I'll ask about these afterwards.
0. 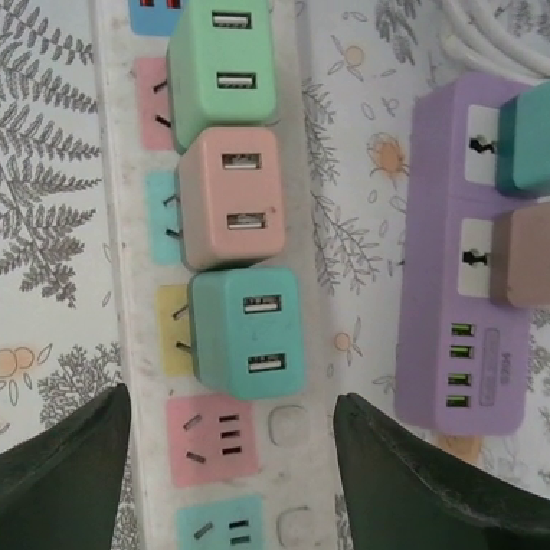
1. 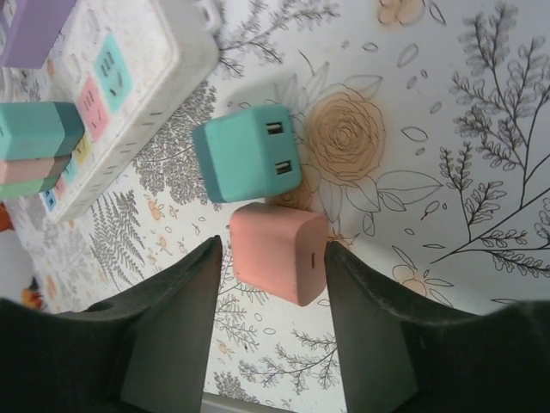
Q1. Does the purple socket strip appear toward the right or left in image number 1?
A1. Left.

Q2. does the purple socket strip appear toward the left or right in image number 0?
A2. Right.

